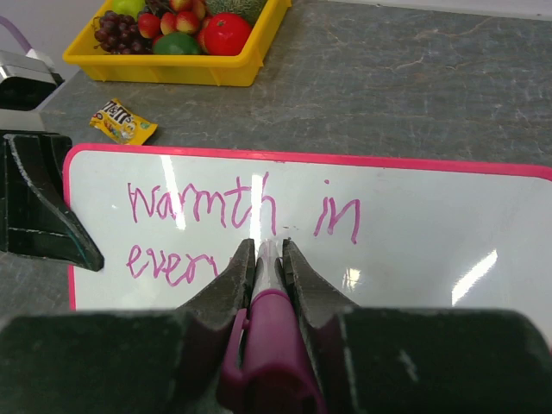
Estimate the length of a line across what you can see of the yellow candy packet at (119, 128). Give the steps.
Physical size ≈ 5.0 cm
Endpoints: (113, 139), (130, 112)
Size in pixels = √((130 - 113)² + (139 - 112)²) = 32 px
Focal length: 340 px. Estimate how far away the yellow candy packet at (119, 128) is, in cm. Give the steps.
Depth = focal length · physical size / size in pixels = 340 · 5.0 / 32 = 53.1 cm
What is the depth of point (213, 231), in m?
0.236
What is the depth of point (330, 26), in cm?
54.3
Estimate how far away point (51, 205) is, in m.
0.270
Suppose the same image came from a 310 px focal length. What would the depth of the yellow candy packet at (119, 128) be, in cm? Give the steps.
Depth = focal length · physical size / size in pixels = 310 · 5.0 / 32 = 48.4 cm
